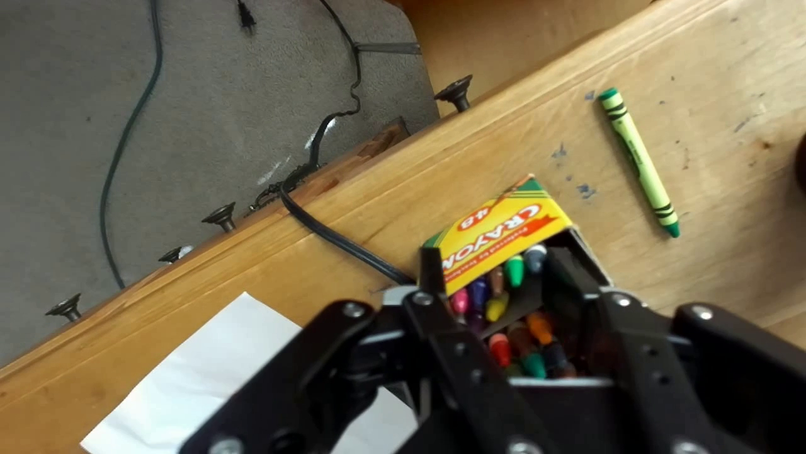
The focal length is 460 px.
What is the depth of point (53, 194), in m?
1.103
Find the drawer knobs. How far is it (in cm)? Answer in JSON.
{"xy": [455, 94], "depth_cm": 32.1}
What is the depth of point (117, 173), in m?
1.077
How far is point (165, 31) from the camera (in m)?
0.971
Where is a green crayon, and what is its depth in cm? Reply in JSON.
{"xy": [641, 165], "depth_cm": 23.9}
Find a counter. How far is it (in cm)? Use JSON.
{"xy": [724, 94], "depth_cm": 23.2}
